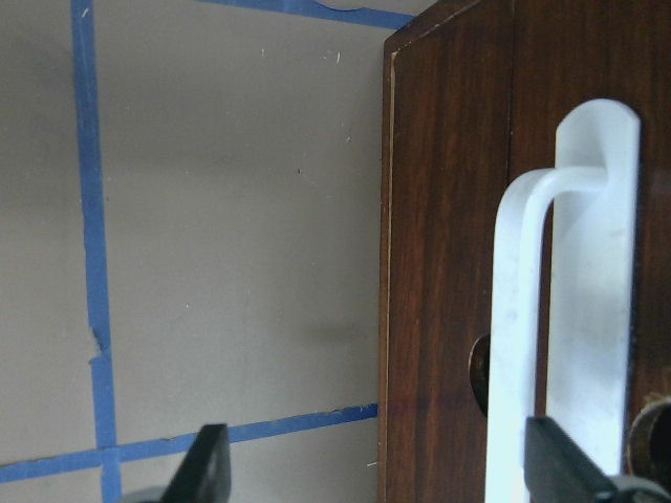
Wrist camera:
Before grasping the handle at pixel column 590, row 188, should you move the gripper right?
yes

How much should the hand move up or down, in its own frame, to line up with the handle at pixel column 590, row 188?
79 millimeters up relative to the gripper axis.

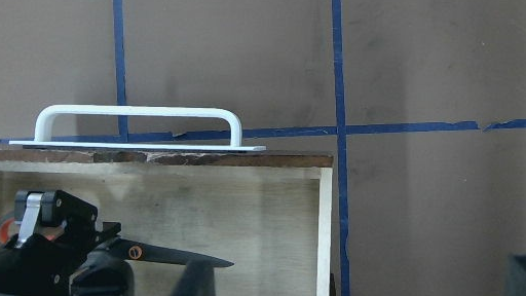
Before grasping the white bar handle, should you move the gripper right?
no

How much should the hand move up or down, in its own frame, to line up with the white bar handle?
19 millimeters up relative to the gripper axis.

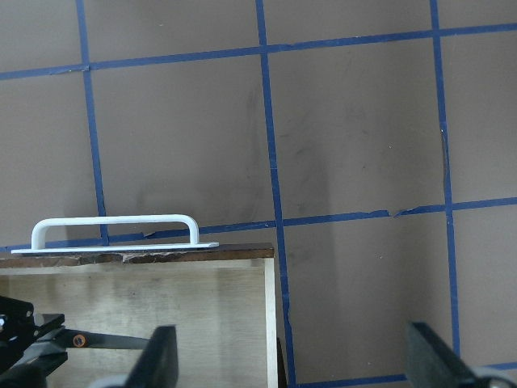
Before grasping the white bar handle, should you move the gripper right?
no

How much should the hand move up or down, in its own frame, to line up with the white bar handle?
4 millimeters up relative to the gripper axis.

